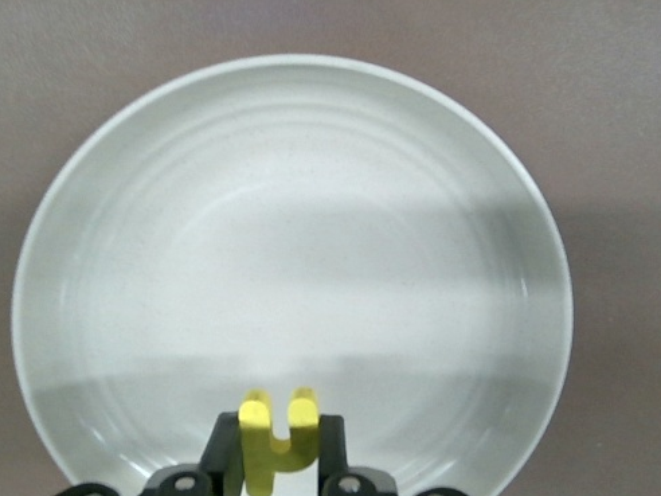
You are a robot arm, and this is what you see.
Q: Estimate, in the real 3D scene, the distance from pixel column 543, row 425 to pixel column 247, row 211. Round it. Tell me briefly.
A: Measured in 3D, the distance from pixel column 543, row 425 to pixel column 247, row 211 is 14 cm.
Q: What's the distance from my viewpoint to pixel column 394, row 356? Round it. Tell me briefly.
A: Measured from the camera, pixel column 394, row 356 is 21 cm away.
Q: Is pixel column 543, row 425 less than 40 cm from the camera? True or false?
A: True
Q: how far away is pixel column 551, row 261 from the camera in this shot
Round it. Tell me briefly.
A: Pixel column 551, row 261 appears at a camera distance of 19 cm.
Q: What's the distance between pixel column 394, row 356 and pixel column 551, row 261? Round it. Tell me briefly.
A: distance from pixel column 394, row 356 to pixel column 551, row 261 is roughly 7 cm
Q: How much distance separates the camera from pixel column 125, row 253? Round it. Tell me briefly.
A: From the lens, pixel column 125, row 253 is about 19 cm away.
Q: I'd like the distance from the camera to pixel column 465, row 124. Round it. Tell me briefly.
A: The distance between the lens and pixel column 465, row 124 is 17 cm.
Q: Depth to pixel column 247, row 211, please. Round it. Tell me briefly.
A: Pixel column 247, row 211 sits 19 cm from the camera.
